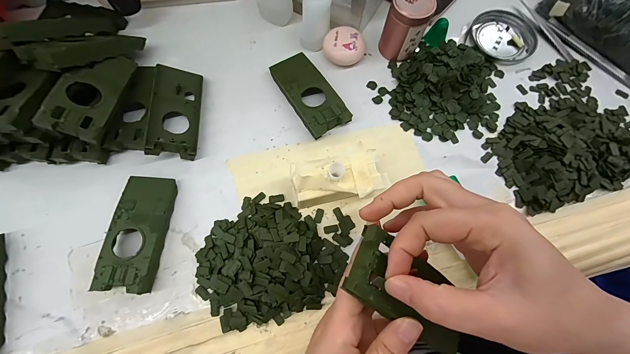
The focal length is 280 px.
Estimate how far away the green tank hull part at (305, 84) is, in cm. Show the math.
Endpoints: (286, 58), (333, 128)
Physical size ≈ 9.4 cm
Apparent size = sqrt((333 - 286)^2 + (128 - 58)^2) = 84 px
Distance = focal length * physical size / apparent size = 280 * 9.4 / 84 = 31.3 cm
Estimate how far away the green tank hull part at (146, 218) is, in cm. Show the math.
Endpoints: (156, 177), (126, 292)
Physical size ≈ 11.1 cm
Apparent size = sqrt((156 - 126)^2 + (292 - 177)^2) = 119 px
Distance = focal length * physical size / apparent size = 280 * 11.1 / 119 = 26.1 cm
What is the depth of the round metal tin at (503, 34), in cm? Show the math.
Endpoints: (469, 37), (537, 37)
Physical size ≈ 8.6 cm
Apparent size = 537 - 469 = 68 px
Distance = focal length * physical size / apparent size = 280 * 8.6 / 68 = 35.4 cm
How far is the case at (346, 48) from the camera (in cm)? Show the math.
Endpoints: (322, 46), (365, 46)
Physical size ≈ 5.0 cm
Apparent size = 365 - 322 = 43 px
Distance = focal length * physical size / apparent size = 280 * 5.0 / 43 = 32.6 cm
